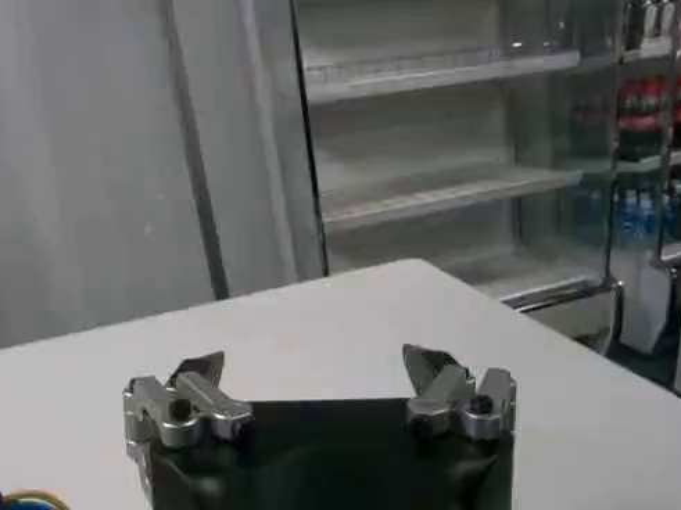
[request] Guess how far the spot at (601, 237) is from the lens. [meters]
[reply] 1.55
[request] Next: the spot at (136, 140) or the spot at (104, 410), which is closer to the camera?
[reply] spot at (104, 410)
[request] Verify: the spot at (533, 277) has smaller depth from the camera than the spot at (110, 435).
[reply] no
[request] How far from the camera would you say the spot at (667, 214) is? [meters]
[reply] 1.67
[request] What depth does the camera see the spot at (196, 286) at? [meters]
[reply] 1.89
